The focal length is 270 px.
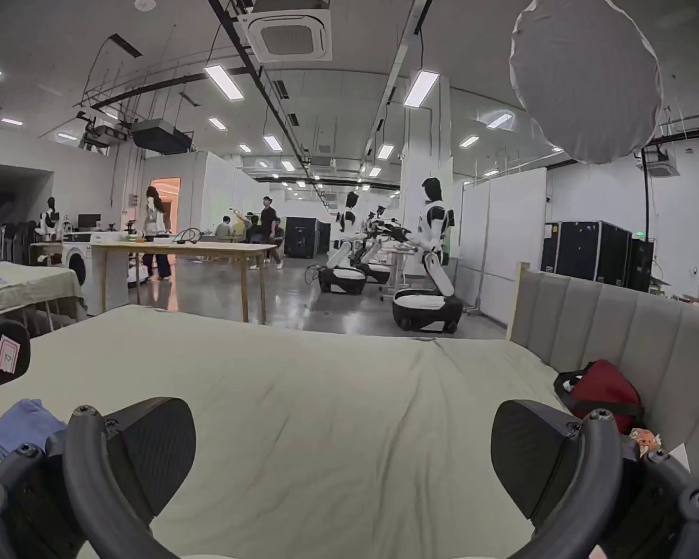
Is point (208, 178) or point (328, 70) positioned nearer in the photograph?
point (328, 70)

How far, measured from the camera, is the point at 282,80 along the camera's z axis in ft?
18.45

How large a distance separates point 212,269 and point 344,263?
3.27 meters

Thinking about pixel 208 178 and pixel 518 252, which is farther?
pixel 208 178

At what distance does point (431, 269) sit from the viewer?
102.13 inches

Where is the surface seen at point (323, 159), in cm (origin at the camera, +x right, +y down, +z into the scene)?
(-85.9, -406.2, 833.9)

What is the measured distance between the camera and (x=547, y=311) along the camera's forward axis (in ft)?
2.77

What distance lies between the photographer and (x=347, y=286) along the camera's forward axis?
12.894 feet

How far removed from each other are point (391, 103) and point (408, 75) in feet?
3.37

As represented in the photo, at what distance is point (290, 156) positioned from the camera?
26.372 feet

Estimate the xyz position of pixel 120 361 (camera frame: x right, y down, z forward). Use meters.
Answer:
(-0.725, 0.266, 0.605)

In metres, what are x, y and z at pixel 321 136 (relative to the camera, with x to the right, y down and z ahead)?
(-0.939, -4.877, 8.126)

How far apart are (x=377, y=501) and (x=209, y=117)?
9885 millimetres

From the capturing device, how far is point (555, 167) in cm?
598.3

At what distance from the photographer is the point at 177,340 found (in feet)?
2.79

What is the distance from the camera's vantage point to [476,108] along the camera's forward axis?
586.1 cm

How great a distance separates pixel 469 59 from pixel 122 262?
706.1 centimetres

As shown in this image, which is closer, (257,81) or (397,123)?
(257,81)

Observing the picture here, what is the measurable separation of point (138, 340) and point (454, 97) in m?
7.88

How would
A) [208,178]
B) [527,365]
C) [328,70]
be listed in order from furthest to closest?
1. [208,178]
2. [328,70]
3. [527,365]

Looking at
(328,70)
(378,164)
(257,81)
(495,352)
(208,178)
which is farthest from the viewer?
(378,164)

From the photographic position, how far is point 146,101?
4.89 metres

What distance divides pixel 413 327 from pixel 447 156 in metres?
4.79
